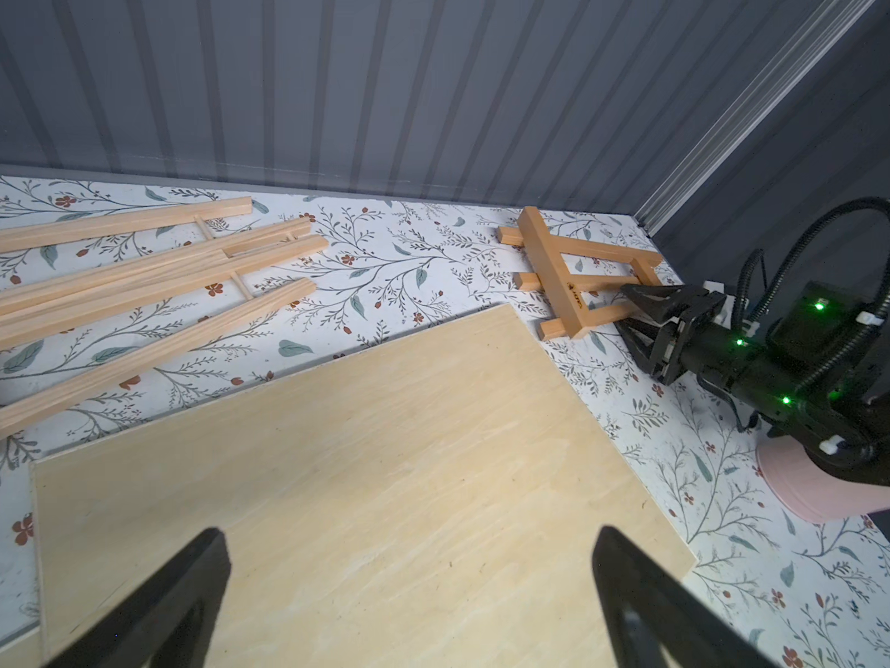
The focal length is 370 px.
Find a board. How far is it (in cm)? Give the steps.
Pixel: (413, 481)
Edge pixels: (33, 486), (641, 485)
Size in the image = √((641 - 33)² + (486 - 485)²) = 608 px
Physical size ≈ 49.3 cm
Depth = focal length · physical size / size in the image = 370 · 49.3 / 608 = 30.0 cm
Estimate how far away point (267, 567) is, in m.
0.259
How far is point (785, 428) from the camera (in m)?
0.341
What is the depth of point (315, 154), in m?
0.484
